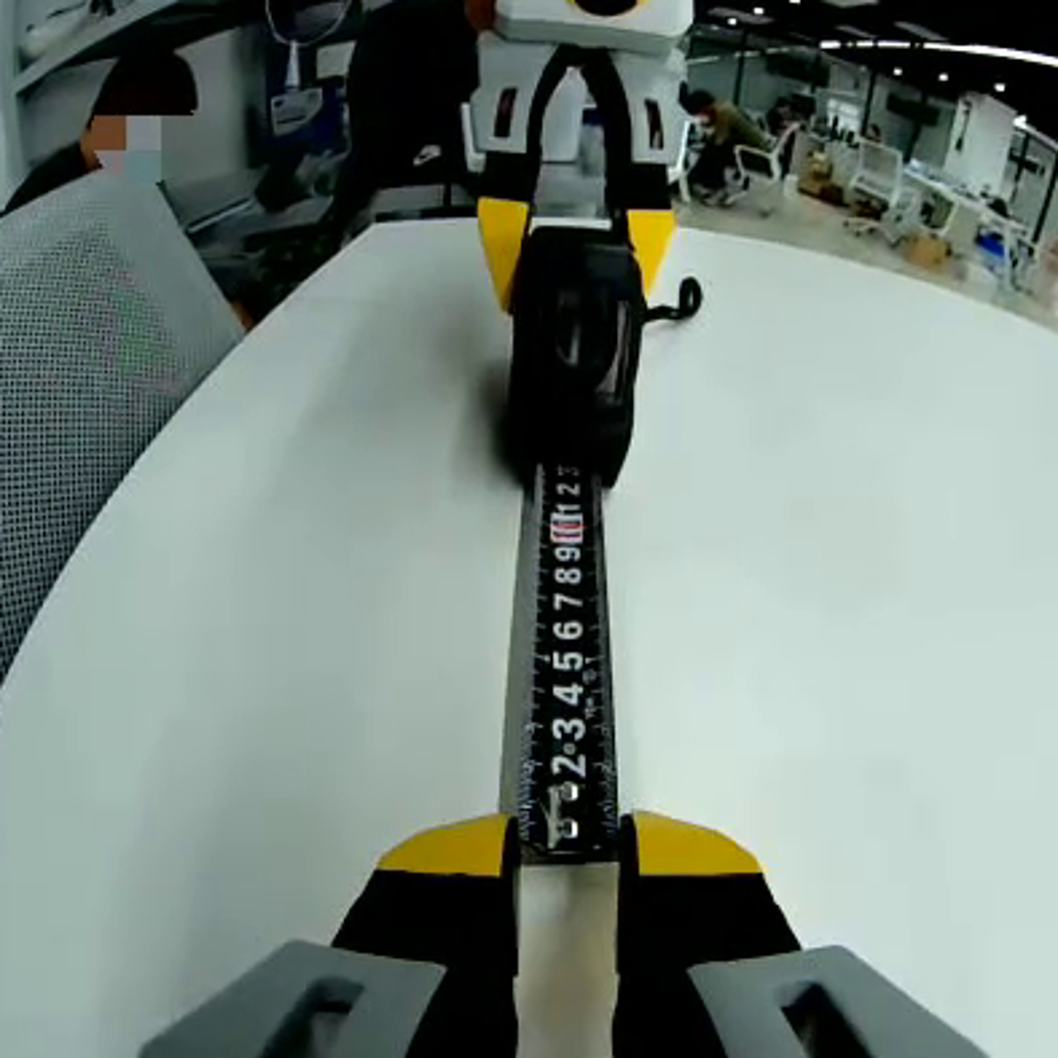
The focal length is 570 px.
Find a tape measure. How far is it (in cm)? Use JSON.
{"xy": [567, 785], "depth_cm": 11.9}
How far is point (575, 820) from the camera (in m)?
0.11
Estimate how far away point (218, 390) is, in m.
0.26
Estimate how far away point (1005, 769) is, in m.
0.13
